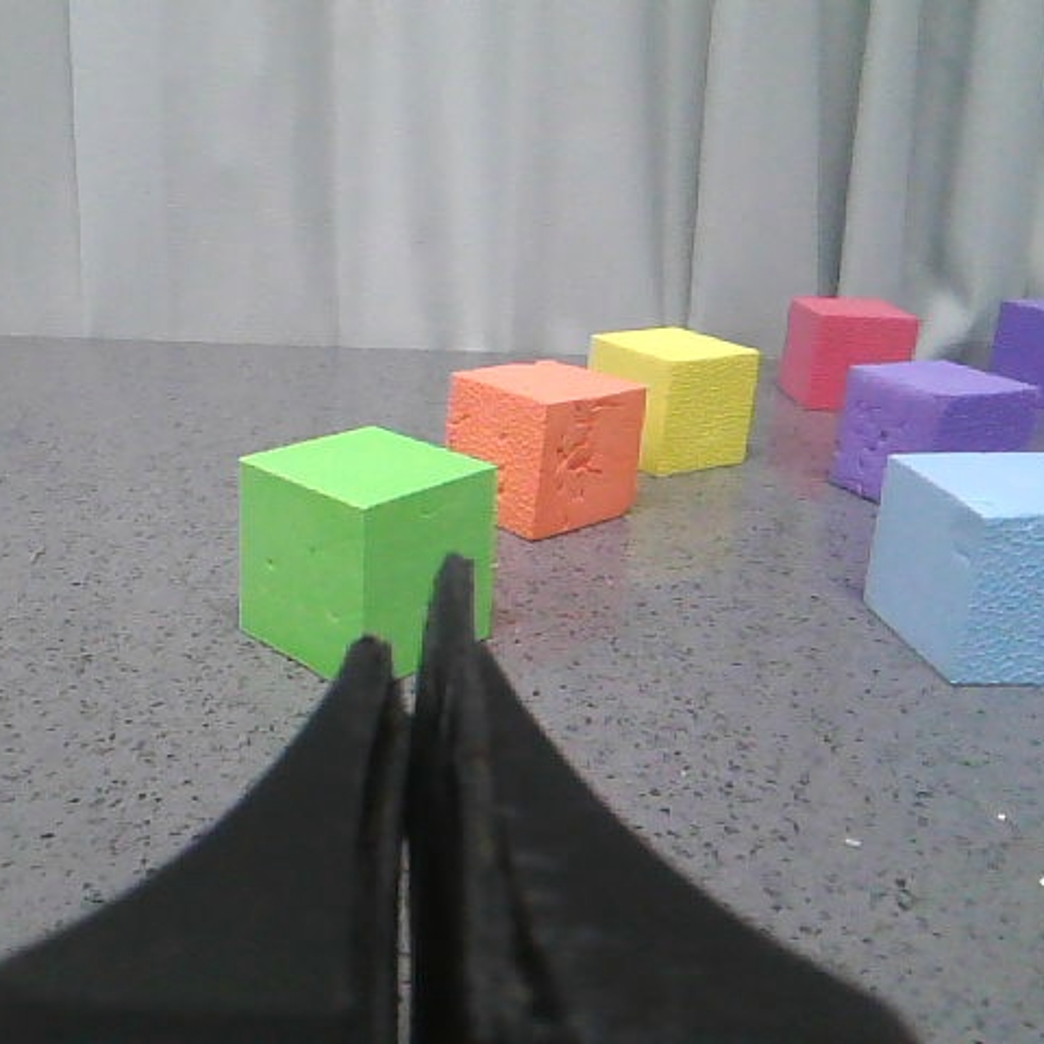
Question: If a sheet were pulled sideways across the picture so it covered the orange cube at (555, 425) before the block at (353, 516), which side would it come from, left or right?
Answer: right

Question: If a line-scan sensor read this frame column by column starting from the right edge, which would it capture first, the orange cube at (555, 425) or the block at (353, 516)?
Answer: the orange cube

